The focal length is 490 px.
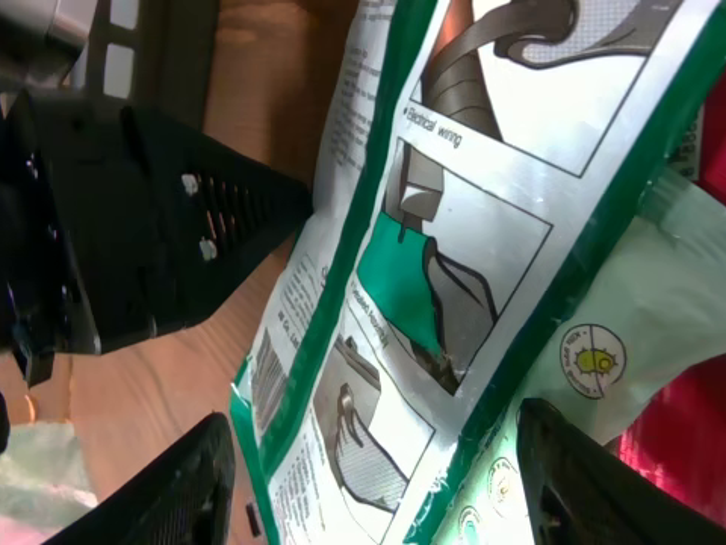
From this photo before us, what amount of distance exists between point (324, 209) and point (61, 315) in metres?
0.083

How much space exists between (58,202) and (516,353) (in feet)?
0.348

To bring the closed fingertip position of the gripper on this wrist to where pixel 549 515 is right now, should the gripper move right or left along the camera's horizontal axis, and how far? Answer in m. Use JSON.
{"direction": "right", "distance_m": 0.032}

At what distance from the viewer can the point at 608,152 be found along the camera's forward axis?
80 millimetres

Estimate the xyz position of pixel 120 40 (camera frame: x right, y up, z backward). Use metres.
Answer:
(-0.129, 0.124, -0.259)

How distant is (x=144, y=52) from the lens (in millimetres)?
269

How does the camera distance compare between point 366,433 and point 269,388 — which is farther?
point 269,388

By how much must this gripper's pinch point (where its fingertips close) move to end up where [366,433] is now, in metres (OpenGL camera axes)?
(0.001, -0.005, -0.025)

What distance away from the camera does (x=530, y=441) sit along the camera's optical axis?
0.289 ft

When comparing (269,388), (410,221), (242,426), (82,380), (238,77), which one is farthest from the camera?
(82,380)

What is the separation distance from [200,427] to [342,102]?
0.112 m

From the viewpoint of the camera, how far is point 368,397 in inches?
4.77

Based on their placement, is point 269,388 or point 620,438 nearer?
point 620,438

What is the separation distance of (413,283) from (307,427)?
7.0 cm

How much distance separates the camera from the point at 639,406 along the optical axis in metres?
0.085

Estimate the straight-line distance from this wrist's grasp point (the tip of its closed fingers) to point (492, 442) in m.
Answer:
0.026

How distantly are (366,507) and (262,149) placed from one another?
18.0 cm

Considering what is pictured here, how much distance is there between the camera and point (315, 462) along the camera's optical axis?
0.145 m

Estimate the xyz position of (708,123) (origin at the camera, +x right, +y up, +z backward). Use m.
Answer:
(0.062, 0.027, -0.087)

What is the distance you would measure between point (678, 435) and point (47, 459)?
0.845 meters

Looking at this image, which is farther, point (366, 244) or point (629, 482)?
point (366, 244)

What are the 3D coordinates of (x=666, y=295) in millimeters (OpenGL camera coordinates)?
(48, -4, -78)

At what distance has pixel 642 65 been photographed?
0.076 metres

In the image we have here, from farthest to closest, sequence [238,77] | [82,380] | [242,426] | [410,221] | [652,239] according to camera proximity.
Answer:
[82,380]
[238,77]
[242,426]
[410,221]
[652,239]

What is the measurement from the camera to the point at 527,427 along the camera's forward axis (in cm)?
9.0

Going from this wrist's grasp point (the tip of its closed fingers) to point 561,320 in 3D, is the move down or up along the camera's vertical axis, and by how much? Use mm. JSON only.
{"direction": "up", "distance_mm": 26}

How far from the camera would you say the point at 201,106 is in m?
0.304
